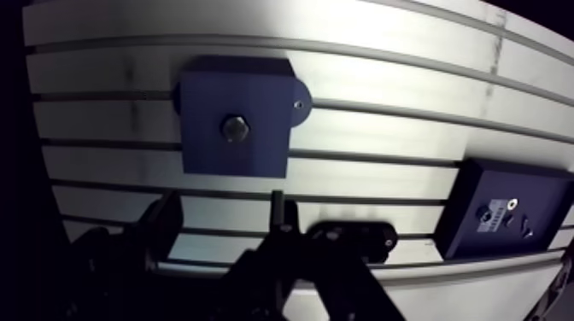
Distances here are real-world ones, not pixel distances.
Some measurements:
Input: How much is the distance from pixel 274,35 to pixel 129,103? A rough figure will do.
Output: ~0.14 meters.
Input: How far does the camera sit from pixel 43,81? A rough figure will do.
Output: ~0.25 meters.
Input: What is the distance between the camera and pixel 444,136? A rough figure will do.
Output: ~0.30 meters.
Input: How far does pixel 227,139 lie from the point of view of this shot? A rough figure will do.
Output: ~0.21 meters.
